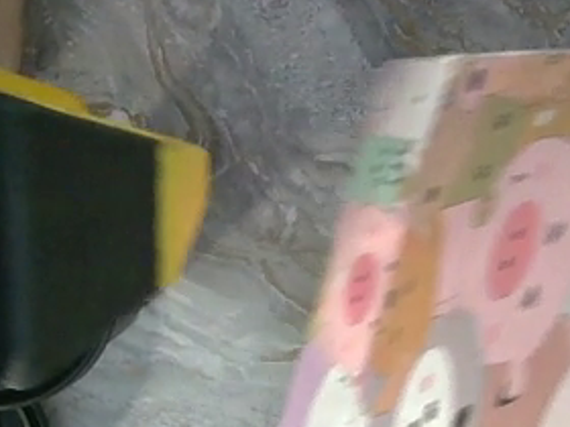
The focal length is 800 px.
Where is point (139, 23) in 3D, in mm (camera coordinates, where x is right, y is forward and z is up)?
(-79, 428, 104)

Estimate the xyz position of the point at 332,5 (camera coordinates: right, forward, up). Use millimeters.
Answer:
(25, 415, 112)

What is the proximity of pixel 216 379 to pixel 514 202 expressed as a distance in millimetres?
232

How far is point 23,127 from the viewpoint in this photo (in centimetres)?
15.3

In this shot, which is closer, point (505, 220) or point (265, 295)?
point (505, 220)

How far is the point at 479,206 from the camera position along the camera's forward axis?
25.3 cm

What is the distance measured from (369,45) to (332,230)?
0.099 meters

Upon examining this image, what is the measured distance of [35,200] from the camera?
0.157 m

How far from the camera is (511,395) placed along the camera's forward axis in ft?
0.690

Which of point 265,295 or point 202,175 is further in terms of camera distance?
point 265,295

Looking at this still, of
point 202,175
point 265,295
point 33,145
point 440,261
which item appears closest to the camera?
point 33,145

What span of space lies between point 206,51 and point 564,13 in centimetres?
19.1

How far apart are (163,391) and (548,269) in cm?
26.4

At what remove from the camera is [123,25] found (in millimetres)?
429

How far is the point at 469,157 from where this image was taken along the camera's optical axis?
26.8 centimetres

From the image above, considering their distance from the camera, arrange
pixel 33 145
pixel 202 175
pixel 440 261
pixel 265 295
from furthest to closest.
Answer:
pixel 265 295 > pixel 440 261 > pixel 202 175 > pixel 33 145

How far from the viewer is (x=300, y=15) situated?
0.417m

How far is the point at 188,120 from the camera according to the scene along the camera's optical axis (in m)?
0.425

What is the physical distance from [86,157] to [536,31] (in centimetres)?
30.4

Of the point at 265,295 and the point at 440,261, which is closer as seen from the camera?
the point at 440,261

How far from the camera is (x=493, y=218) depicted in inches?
9.55

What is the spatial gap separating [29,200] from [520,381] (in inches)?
5.14

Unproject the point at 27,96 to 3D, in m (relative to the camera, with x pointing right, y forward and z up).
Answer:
(-0.081, 0.253, 0.037)
